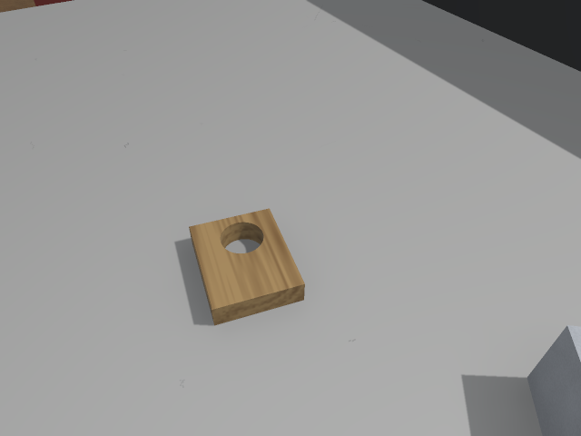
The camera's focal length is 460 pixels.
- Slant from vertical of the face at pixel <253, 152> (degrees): 90
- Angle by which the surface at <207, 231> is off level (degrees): 0
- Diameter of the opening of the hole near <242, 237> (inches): 1
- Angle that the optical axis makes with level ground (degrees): 44
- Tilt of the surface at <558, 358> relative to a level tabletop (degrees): 90
